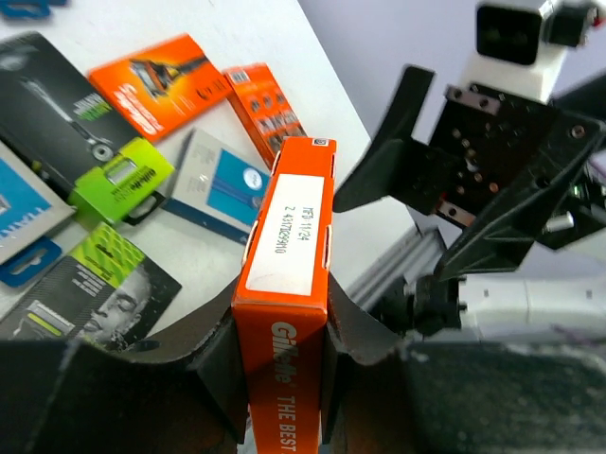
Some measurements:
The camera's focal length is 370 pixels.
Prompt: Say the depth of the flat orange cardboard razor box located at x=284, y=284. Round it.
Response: 4 in

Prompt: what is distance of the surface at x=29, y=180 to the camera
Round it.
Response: 13 in

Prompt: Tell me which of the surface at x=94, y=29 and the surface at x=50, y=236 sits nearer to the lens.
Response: the surface at x=50, y=236

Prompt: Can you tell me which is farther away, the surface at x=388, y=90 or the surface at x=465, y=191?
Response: the surface at x=388, y=90

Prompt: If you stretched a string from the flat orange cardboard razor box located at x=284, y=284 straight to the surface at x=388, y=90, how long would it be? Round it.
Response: 32 in

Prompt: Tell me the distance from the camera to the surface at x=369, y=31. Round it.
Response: 31 in

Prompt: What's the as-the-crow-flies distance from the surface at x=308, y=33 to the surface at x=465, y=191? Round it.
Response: 26 in

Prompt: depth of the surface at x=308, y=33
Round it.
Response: 31 in

